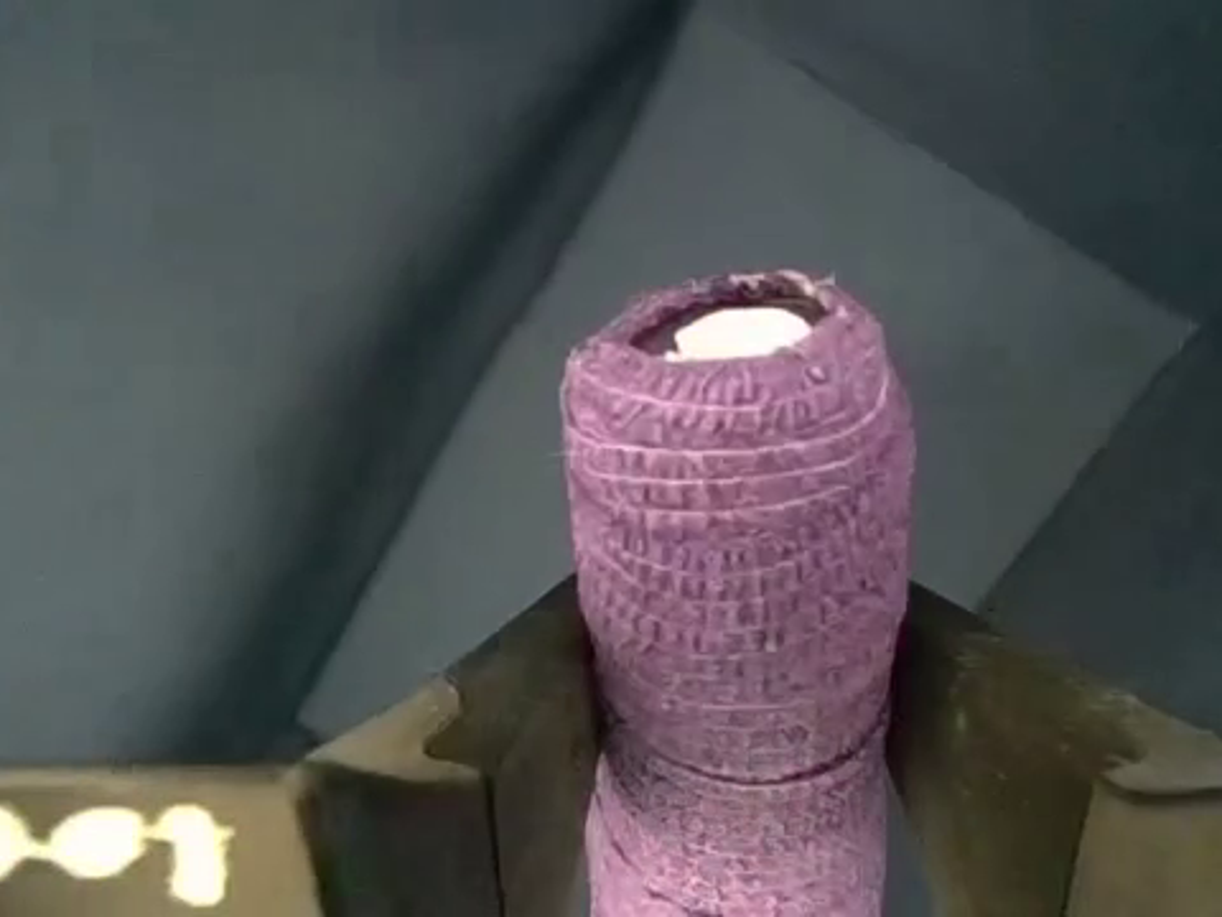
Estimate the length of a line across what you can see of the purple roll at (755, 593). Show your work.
Actual span ≈ 3.5 cm
Endpoints: (579, 593), (907, 593)
Apparent span = 907 − 579 = 328 px
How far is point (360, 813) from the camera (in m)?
0.04
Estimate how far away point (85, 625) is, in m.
0.22
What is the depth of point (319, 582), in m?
0.30
